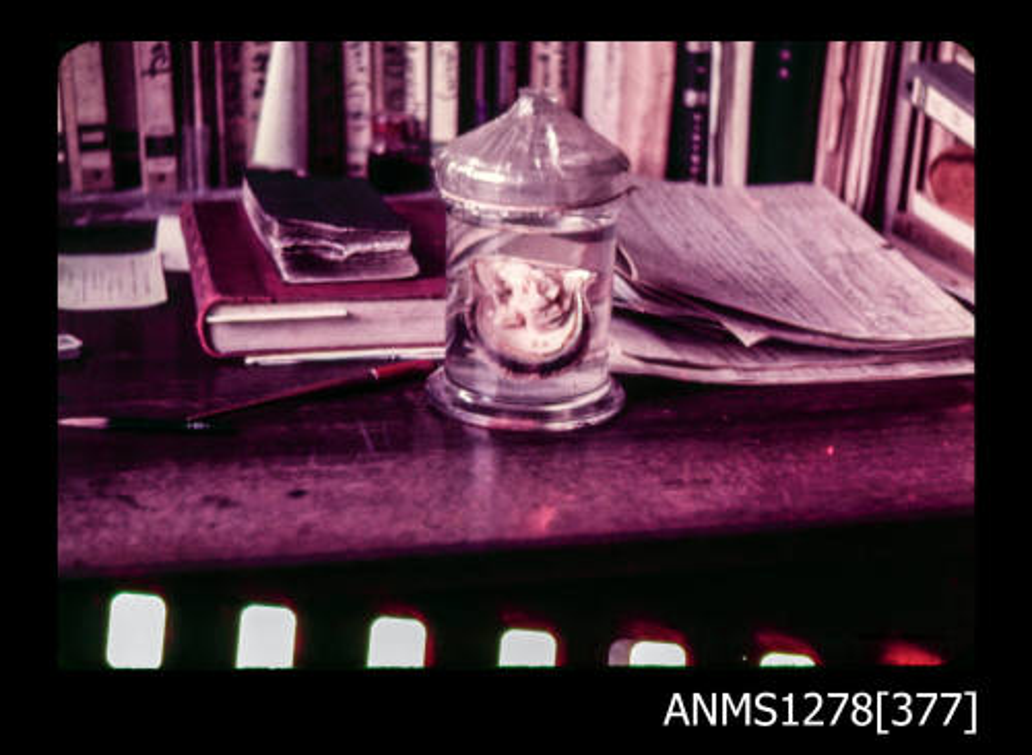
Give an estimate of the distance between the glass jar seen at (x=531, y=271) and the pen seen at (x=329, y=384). 15.6 centimeters
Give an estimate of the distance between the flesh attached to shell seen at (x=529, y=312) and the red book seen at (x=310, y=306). 16.6 centimeters
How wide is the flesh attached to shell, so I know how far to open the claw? 8.1 centimeters
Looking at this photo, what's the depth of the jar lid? 113.8 centimeters
